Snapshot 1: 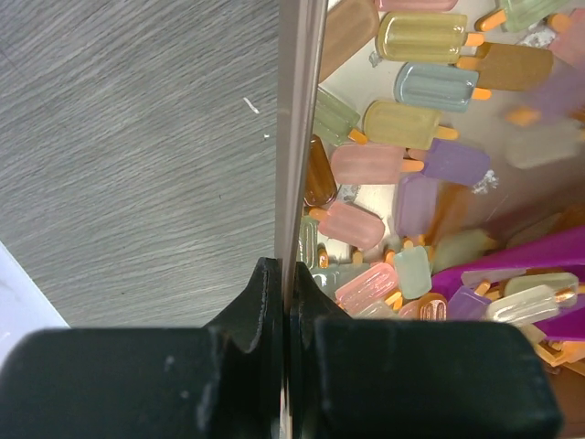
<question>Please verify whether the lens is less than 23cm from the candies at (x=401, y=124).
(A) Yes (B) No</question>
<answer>(A) Yes</answer>
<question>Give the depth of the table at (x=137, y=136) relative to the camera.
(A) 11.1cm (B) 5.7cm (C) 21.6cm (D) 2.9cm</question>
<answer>(C) 21.6cm</answer>
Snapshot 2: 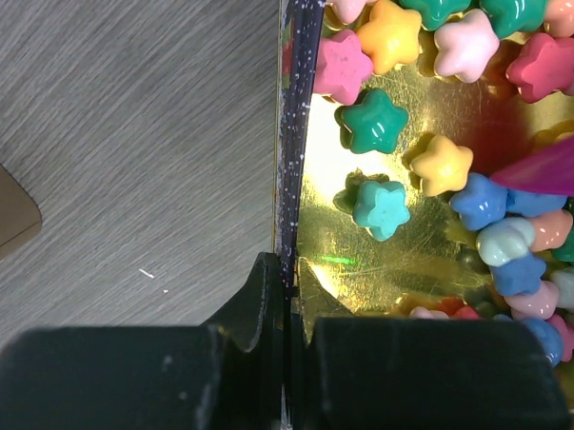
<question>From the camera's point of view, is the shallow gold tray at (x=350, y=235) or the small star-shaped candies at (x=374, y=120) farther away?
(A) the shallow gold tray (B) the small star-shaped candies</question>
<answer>(A) the shallow gold tray</answer>
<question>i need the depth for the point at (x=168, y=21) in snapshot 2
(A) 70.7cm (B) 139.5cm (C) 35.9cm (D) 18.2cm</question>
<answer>(D) 18.2cm</answer>
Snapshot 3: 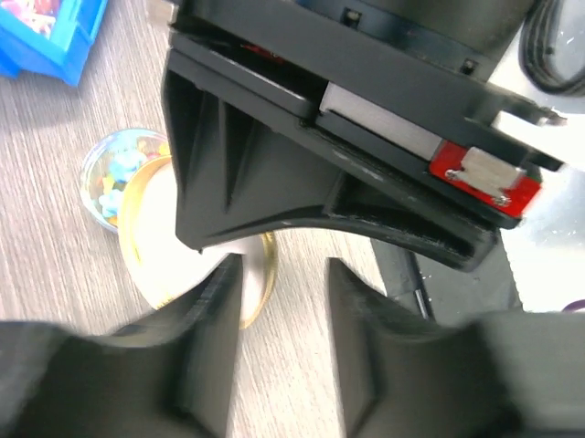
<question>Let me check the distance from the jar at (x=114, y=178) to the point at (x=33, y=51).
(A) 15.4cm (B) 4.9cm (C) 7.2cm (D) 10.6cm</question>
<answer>(D) 10.6cm</answer>
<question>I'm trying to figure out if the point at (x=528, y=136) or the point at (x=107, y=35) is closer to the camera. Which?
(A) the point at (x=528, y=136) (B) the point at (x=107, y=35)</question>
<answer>(A) the point at (x=528, y=136)</answer>
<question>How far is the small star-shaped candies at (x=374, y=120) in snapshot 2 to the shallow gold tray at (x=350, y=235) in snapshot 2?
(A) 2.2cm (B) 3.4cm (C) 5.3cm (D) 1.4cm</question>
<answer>(C) 5.3cm</answer>
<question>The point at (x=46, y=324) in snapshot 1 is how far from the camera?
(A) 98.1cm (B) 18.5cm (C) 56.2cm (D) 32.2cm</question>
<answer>(D) 32.2cm</answer>
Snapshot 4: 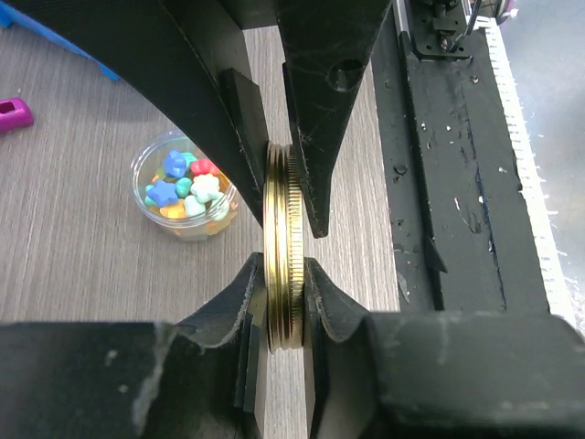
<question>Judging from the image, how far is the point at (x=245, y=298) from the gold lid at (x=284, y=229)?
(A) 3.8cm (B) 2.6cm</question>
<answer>(B) 2.6cm</answer>
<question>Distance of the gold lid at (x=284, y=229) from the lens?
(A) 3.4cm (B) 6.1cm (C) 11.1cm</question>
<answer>(C) 11.1cm</answer>
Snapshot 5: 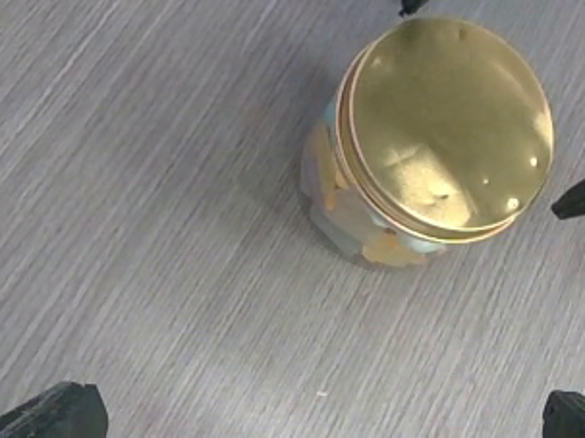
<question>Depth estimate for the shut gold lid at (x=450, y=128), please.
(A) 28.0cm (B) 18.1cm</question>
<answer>(A) 28.0cm</answer>
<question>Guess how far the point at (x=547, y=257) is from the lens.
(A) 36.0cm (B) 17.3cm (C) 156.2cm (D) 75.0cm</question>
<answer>(A) 36.0cm</answer>
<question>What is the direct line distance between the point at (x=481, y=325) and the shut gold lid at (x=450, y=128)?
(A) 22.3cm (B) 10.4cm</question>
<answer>(B) 10.4cm</answer>
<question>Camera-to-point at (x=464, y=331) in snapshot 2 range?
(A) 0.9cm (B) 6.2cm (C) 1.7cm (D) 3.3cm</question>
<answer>(D) 3.3cm</answer>
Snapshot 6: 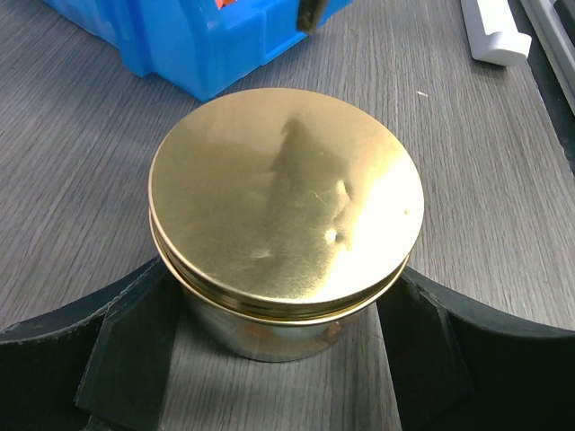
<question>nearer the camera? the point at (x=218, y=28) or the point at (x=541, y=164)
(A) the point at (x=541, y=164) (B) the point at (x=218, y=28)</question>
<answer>(B) the point at (x=218, y=28)</answer>
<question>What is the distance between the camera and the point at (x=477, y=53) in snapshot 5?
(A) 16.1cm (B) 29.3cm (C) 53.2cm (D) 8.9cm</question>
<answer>(B) 29.3cm</answer>
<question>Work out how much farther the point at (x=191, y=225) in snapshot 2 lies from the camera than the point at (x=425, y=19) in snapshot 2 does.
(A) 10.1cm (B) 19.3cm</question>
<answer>(A) 10.1cm</answer>
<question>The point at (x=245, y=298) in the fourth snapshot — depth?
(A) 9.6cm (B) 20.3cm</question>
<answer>(A) 9.6cm</answer>
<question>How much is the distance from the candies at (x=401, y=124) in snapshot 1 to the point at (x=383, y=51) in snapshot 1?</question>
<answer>2.7cm</answer>
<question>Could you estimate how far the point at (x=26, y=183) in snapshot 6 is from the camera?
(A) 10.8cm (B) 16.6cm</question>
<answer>(B) 16.6cm</answer>
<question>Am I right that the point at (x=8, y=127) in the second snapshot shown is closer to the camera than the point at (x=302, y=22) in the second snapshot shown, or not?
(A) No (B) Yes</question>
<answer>(A) No</answer>
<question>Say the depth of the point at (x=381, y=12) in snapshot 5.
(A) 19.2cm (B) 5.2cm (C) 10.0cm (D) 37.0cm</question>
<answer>(D) 37.0cm</answer>
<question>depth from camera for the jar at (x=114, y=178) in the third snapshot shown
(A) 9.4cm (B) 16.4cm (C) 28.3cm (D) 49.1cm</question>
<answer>(C) 28.3cm</answer>
